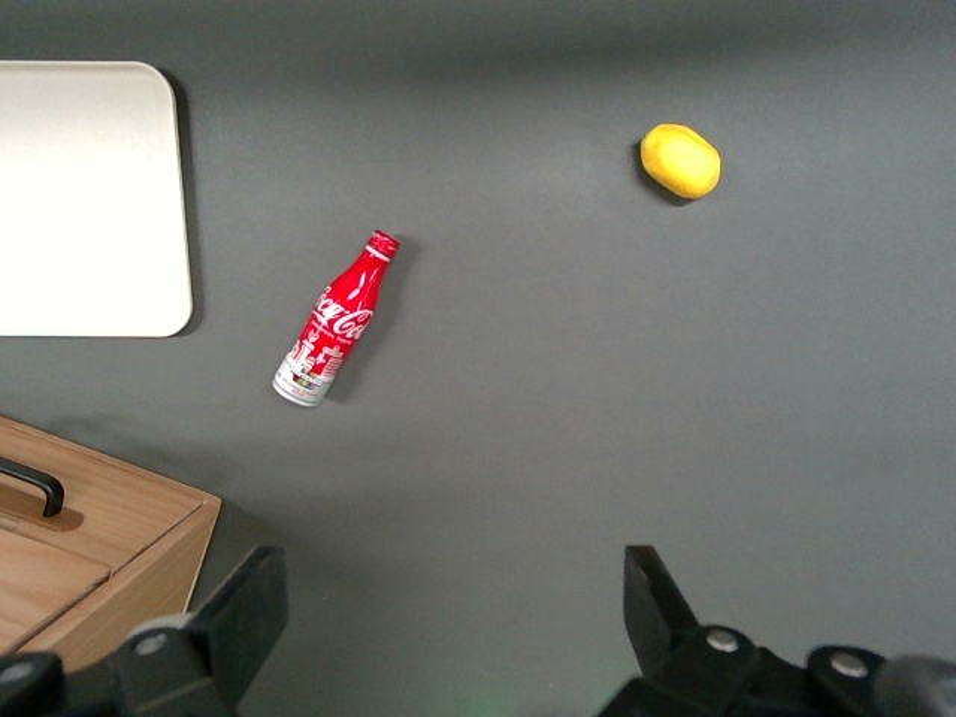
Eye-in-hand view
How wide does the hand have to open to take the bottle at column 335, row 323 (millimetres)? 51
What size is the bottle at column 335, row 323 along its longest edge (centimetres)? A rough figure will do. 19
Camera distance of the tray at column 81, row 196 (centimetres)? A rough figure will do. 58
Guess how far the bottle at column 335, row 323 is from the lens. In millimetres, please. 545
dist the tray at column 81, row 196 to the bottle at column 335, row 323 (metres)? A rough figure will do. 0.30
